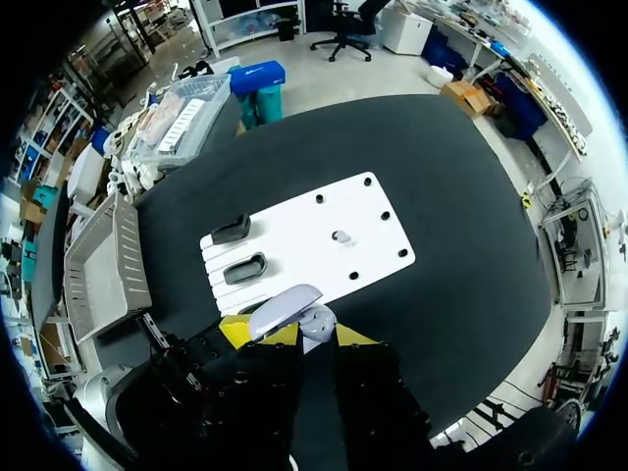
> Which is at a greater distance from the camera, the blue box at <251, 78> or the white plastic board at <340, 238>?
the blue box
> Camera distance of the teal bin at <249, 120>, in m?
1.146 meters
